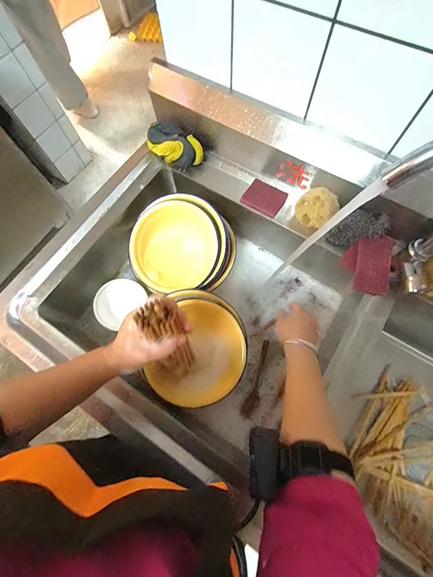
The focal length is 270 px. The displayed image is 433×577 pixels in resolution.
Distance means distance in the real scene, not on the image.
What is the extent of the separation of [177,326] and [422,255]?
40.8 centimetres

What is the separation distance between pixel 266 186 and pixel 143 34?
2.23m

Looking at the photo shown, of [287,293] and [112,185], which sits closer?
[112,185]

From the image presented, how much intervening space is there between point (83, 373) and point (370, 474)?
60.0cm

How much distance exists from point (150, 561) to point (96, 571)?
33 mm

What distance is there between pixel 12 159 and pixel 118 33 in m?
1.49

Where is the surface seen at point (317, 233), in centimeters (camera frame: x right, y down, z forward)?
(13.9, -7.5, 36.8)

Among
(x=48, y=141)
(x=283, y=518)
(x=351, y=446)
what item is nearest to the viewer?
(x=283, y=518)

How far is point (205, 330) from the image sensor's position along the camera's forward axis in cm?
56.2

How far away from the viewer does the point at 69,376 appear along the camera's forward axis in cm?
33.2

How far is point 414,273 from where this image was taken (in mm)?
448

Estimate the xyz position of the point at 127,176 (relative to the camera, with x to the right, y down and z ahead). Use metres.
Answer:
(-0.197, -0.246, 0.589)

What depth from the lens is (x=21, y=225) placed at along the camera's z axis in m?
1.63

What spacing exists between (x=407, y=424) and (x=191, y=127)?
2.609 feet

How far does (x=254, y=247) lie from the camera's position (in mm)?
681

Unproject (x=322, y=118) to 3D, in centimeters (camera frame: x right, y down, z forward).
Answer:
(17.9, -28.7, 44.9)

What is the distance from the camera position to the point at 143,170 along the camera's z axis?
1.964ft

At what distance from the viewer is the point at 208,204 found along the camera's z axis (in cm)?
56.3

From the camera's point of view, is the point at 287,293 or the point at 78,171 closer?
the point at 287,293

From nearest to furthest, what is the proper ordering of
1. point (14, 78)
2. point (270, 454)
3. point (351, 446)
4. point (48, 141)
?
point (270, 454) < point (351, 446) < point (14, 78) < point (48, 141)

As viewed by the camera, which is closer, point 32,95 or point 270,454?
point 270,454

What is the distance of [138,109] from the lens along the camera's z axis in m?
1.73

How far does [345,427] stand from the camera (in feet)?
1.96
